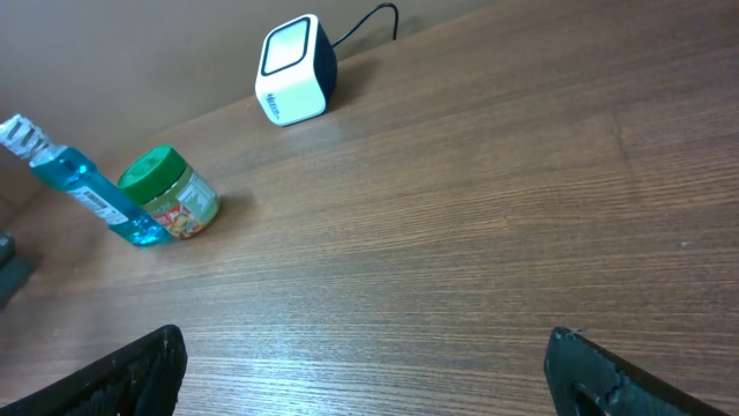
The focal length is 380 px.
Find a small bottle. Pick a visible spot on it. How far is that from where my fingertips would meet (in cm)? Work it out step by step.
Where the fingertips would meet: at (365, 345), depth ≈ 9.5 cm
Small bottle: at (62, 168), depth ≈ 36.6 cm
Ahead = object depth - fingertip depth = 36.6 - 9.5 = 27.1 cm
Right of the fingertips ≈ -29.9 cm
Down from the fingertips ≈ -7.4 cm
Distance = sqrt(ahead^2 + right^2 + down^2) = sqrt(27.1^2 + (-29.9)^2 + (-7.4)^2) = 41.0 cm
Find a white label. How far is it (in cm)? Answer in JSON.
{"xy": [90, 200], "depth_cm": 39.4}
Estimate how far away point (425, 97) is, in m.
0.395
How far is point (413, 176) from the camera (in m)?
0.318
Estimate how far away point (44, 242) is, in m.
0.609
